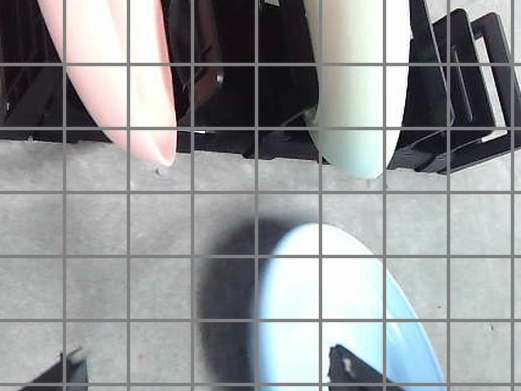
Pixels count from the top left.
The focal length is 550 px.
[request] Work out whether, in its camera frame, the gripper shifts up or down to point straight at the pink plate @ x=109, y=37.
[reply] up
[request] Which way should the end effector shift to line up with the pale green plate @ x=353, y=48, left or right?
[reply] right
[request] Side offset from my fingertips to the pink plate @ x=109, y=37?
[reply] 3.3 cm to the left
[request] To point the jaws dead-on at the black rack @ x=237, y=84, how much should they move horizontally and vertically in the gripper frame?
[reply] 1.7 cm to the right, then 3.4 cm up
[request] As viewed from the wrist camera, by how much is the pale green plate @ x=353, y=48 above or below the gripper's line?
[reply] 6.1 cm up
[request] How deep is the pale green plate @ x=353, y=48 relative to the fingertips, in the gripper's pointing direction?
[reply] 15.8 cm
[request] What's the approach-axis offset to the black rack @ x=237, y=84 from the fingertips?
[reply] 26.7 cm
